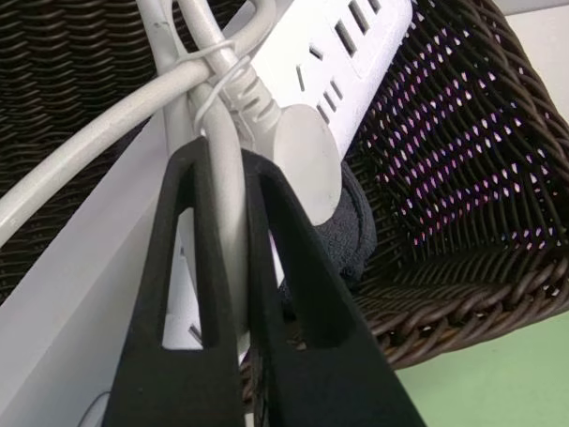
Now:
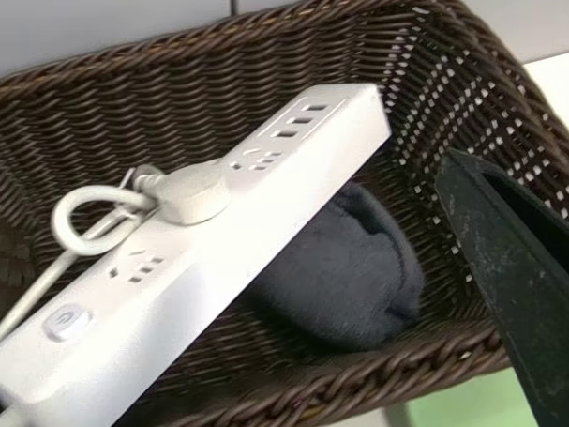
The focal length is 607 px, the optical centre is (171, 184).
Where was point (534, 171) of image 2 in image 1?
[504, 131]
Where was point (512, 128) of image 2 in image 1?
[484, 81]
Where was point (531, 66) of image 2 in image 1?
hidden
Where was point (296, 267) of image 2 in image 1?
hidden
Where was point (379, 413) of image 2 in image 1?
hidden
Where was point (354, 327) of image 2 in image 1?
hidden
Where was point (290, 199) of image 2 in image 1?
hidden
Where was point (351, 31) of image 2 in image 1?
out of view
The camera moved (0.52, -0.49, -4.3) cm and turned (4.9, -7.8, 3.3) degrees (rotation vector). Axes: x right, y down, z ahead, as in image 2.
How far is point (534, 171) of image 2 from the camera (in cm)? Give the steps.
In image 1: (504, 131)
Lens distortion: small
Corrected for the turn = (504, 131) rotated by (-4.9, 7.8, -3.3) degrees = (616, 157)
Disparity in x = 616 - 534 = 82 px
Pixels from centre = 616 - 171 = 445 px
Depth = (focal length * move right - pixels from centre * move ahead) / disparity = (607 * 0.52 - 445 * (-4.3)) / 82 = (315.64 - (-1913.5)) / 82 = 2229.14 / 82 = 27.2 cm
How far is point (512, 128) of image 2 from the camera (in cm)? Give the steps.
In image 1: (484, 81)
Lens distortion: small
Corrected for the turn = (484, 81) rotated by (-4.9, 7.8, -3.3) degrees = (587, 106)
Disparity in x = 587 - 512 = 75 px
Pixels from centre = 587 - 171 = 416 px
Depth = (focal length * move right - pixels from centre * move ahead) / disparity = (607 * 0.52 - 416 * (-4.3)) / 75 = (315.64 - (-1788.8)) / 75 = 2104.44 / 75 = 28.1 cm
